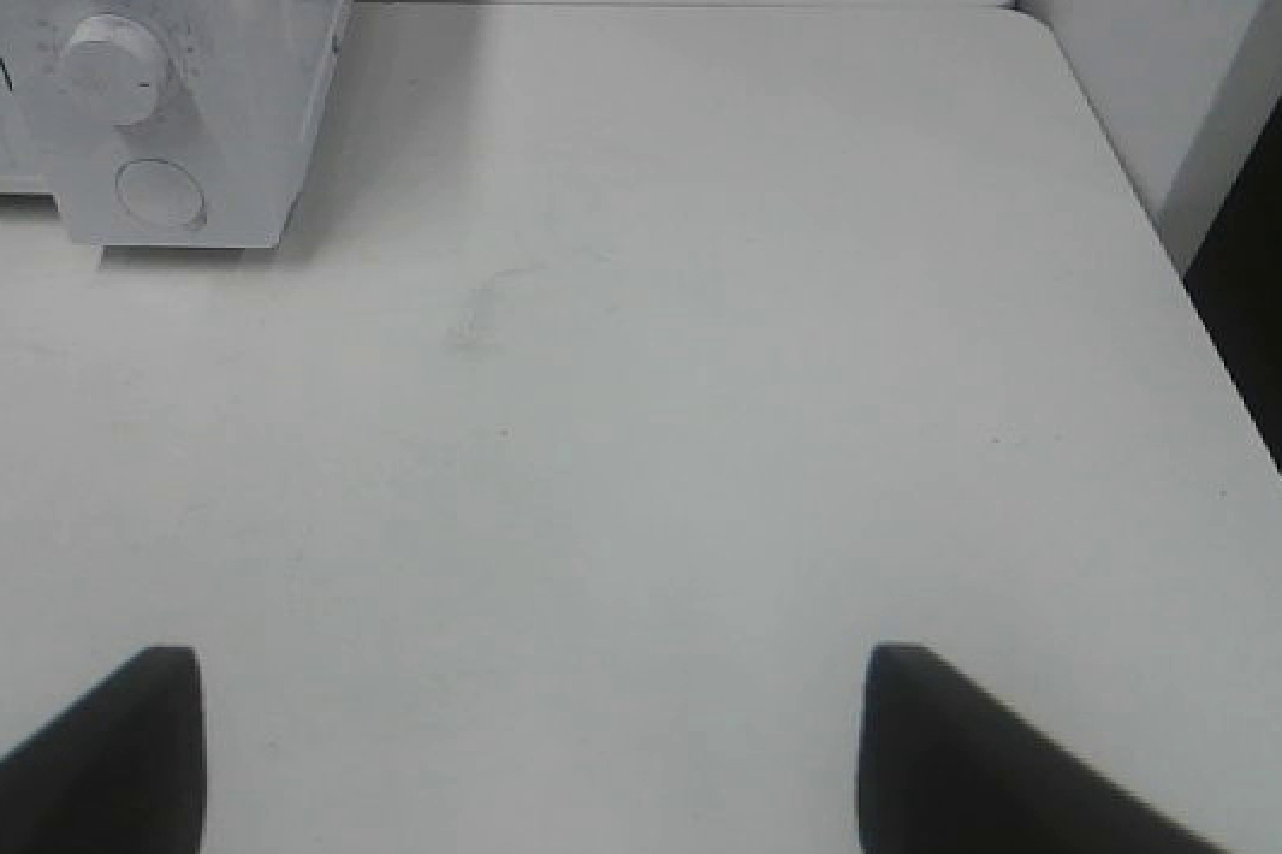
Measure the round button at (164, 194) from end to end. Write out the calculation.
True span: about 3.4 cm
Edge pixels: (119, 194), (200, 194)
Apparent span = 200 - 119 = 81 px
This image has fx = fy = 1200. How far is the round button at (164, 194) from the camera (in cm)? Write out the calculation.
Depth = focal length * true span / apparent span = 1200 * 3.4 / 81 = 50.4 cm
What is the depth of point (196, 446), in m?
0.48
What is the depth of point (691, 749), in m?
0.39
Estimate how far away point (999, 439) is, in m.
0.48
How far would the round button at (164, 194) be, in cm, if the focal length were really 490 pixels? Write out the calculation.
Depth = focal length * true span / apparent span = 490 * 3.4 / 81 = 20.6 cm
